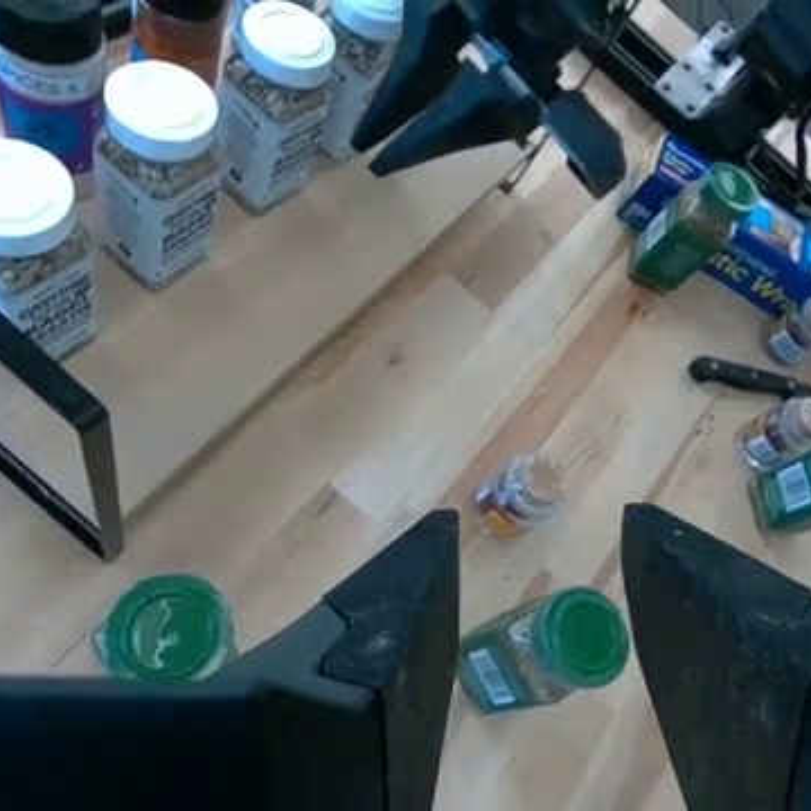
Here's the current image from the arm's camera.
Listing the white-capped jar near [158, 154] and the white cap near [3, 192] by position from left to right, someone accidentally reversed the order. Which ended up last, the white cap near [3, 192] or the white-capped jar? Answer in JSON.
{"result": "the white cap"}
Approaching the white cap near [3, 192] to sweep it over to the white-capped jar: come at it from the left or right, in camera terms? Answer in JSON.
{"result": "left"}
